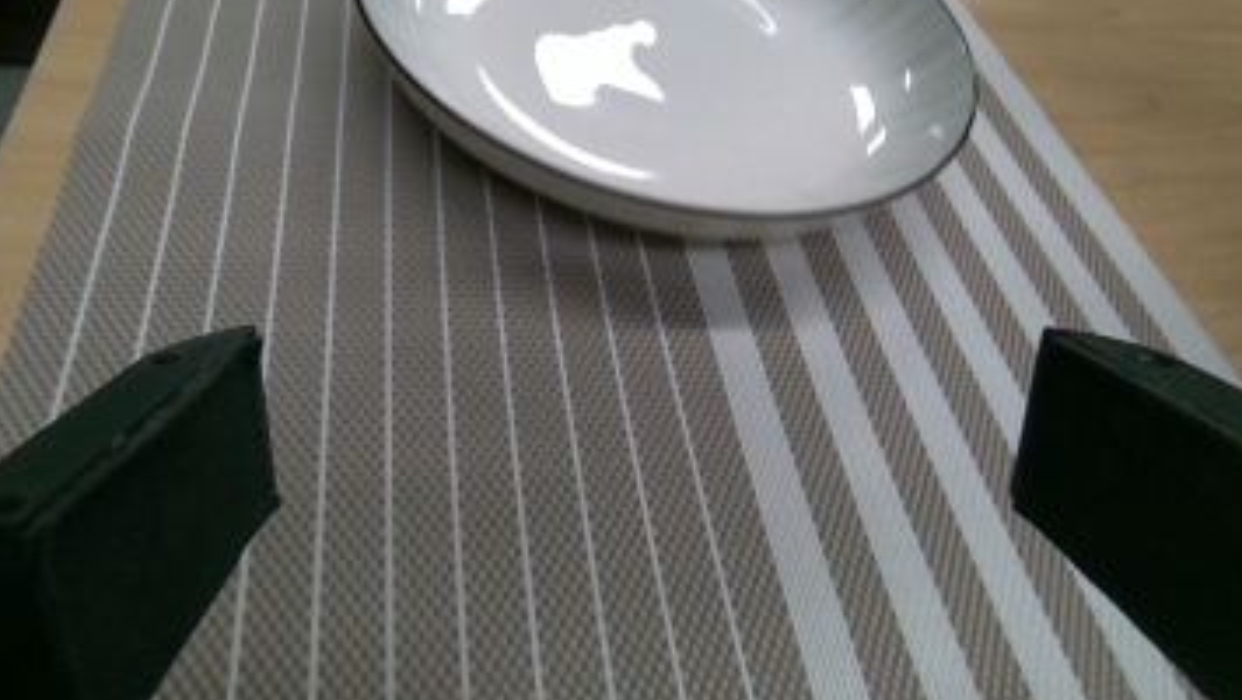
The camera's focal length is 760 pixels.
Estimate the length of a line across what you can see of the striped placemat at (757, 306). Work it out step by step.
Physical span: about 29.9 cm
Edges: (26, 306), (1180, 306)
Apparent span = 1180 - 26 = 1154 px
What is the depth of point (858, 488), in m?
0.17
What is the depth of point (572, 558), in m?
0.15
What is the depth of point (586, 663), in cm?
13.7
